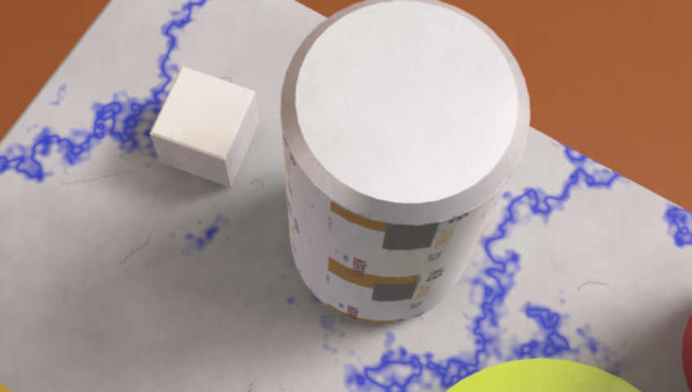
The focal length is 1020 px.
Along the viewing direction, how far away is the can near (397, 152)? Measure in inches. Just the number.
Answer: 10.2
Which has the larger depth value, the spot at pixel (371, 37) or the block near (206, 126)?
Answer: block near (206, 126)
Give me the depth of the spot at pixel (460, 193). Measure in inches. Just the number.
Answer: 10.1
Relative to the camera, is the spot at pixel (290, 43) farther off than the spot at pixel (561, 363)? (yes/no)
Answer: yes
